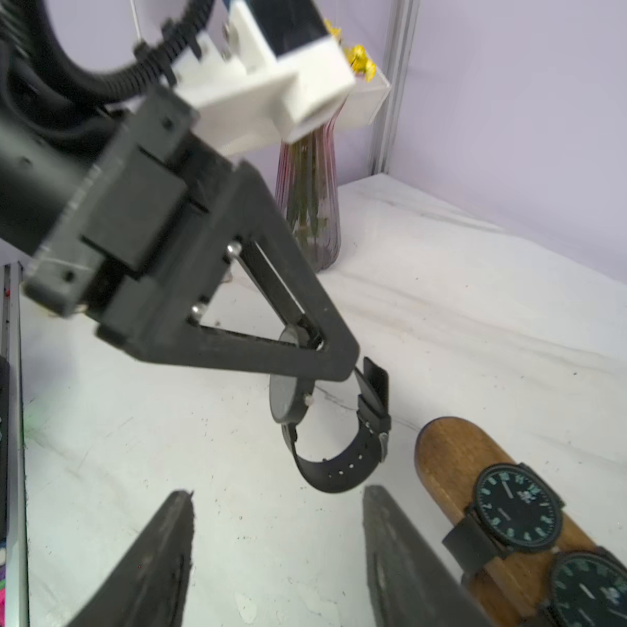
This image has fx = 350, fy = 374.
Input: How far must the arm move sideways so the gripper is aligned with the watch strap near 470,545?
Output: Right by 4.2 inches.
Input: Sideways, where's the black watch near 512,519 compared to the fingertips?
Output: Right by 5.0 inches.
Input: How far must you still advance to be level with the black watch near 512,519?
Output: About 2.3 inches.
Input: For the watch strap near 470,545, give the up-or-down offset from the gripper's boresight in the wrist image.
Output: Down by 4.2 inches.
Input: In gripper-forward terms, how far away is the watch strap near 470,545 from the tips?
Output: About 2.2 inches.
